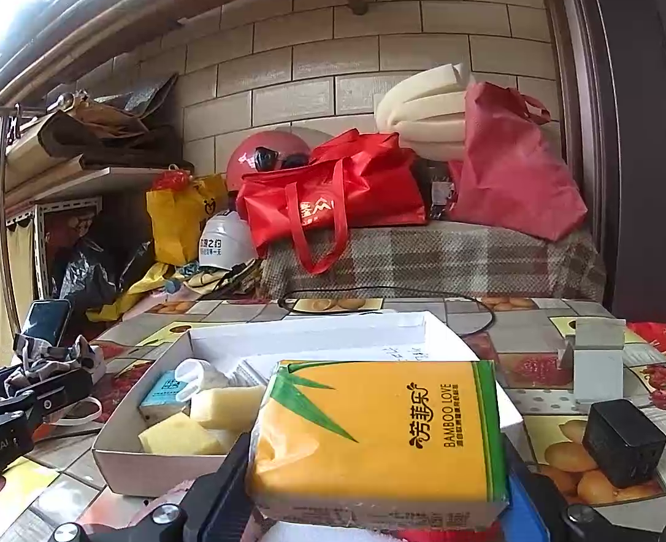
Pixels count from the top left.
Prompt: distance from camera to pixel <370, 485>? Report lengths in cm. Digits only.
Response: 8.2

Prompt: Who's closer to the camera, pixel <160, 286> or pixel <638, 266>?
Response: pixel <638, 266>

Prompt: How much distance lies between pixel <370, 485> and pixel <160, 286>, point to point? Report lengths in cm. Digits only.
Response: 103.4

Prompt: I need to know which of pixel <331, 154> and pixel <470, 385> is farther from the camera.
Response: pixel <331, 154>

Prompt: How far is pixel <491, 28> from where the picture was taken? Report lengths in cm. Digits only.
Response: 92.7

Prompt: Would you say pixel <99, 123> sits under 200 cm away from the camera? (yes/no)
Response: yes

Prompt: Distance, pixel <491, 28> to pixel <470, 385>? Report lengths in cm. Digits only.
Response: 123.1

